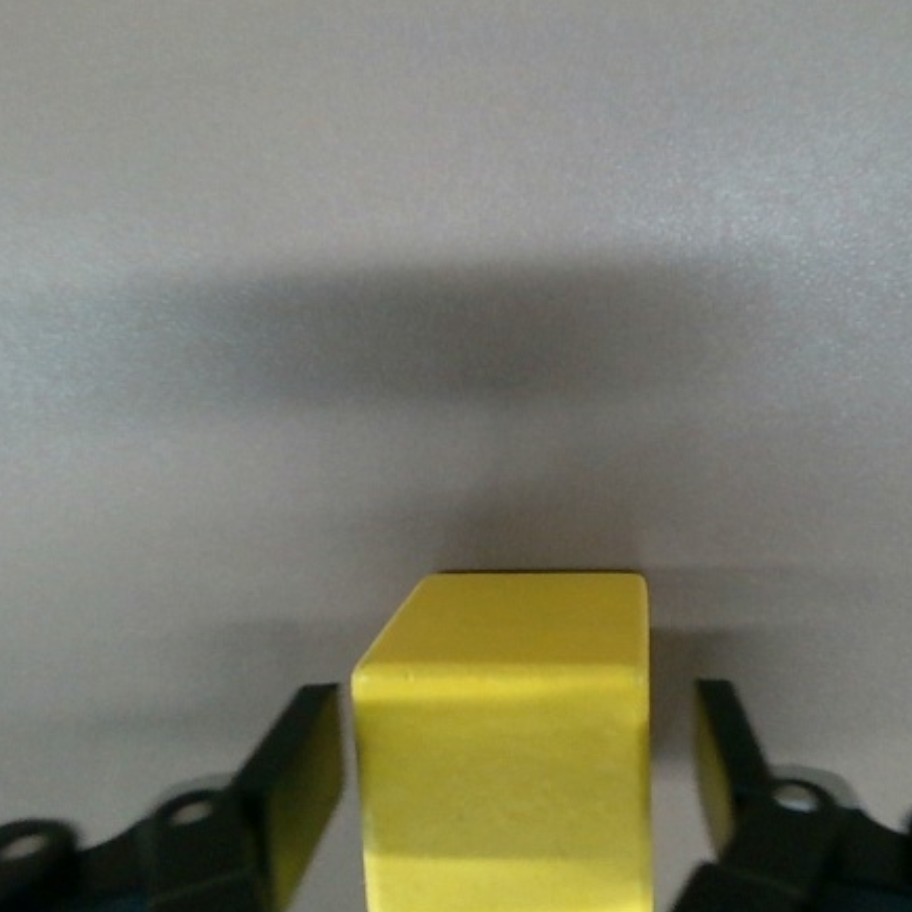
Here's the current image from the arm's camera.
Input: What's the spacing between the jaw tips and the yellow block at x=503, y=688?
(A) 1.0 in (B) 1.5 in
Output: B
